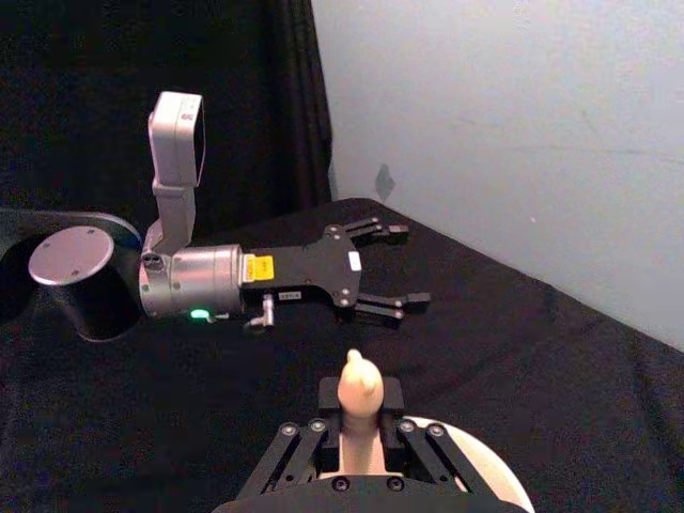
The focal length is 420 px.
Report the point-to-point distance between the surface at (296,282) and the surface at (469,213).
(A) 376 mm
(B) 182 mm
A

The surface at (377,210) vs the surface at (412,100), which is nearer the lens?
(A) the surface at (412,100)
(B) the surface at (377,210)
A

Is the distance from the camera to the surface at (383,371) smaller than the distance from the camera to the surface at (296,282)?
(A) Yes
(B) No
B

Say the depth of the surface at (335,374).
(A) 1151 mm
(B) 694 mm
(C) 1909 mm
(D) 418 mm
D

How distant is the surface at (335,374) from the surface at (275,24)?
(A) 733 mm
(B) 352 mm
A

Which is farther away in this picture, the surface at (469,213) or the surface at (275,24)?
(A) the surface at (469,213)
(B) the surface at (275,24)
B

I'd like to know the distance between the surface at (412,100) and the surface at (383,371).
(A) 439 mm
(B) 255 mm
A

